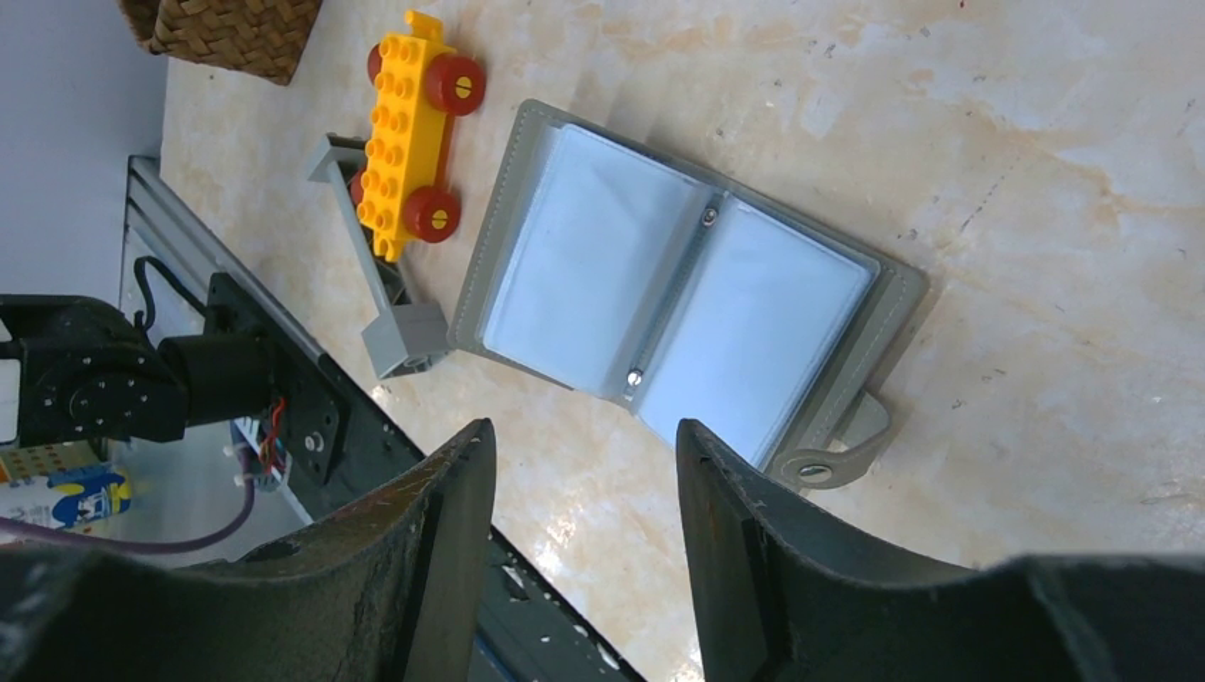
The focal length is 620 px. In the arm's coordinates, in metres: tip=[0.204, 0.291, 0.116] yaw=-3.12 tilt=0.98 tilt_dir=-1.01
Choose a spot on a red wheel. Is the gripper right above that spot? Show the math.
Red wheel: at (454, 84)
Where the gripper would land: (741, 387)
Offset right in the picture ≈ -0.142 m
Offset up in the picture ≈ 0.131 m
Picture right, in the arm's axes = (cos(yaw), sin(yaw)) = (cos(-3.12), sin(-3.12)) = (-1.000, -0.022)
Picture up, in the arm's axes = (-sin(yaw), cos(yaw)) = (0.022, -1.000)
Move = offset right × picture right + offset up × picture up = -0.142 × (-1.000, -0.022) + 0.131 × (0.022, -1.000) = (0.145, -0.128) m
Goal = tip + move = (0.204, 0.291) + (0.145, -0.128) = (0.349, 0.163) m
Length of the move = √(0.145² + (-0.128)²) = 0.193 m
Lined up (within 0.02 m)? 0.193 ≥ 0.02, so no
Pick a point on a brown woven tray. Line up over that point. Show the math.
Brown woven tray: at (245, 36)
Where the gripper would land: (741, 387)
Offset right in the picture ≈ -0.295 m
Offset up in the picture ≈ 0.183 m
Picture right, in the arm's axes = (cos(yaw), sin(yaw)) = (cos(-3.12), sin(-3.12)) = (-1.000, -0.022)
Picture up, in the arm's axes = (-sin(yaw), cos(yaw)) = (0.022, -1.000)
Move = offset right × picture right + offset up × picture up = -0.295 × (-1.000, -0.022) + 0.183 × (0.022, -1.000) = (0.299, -0.177) m
Goal = tip + move = (0.204, 0.291) + (0.299, -0.177) = (0.503, 0.114) m
Length of the move = √(0.299² + (-0.177)²) = 0.347 m
Lined up before moving (within 0.02 m)? 0.347 ≥ 0.02, so no
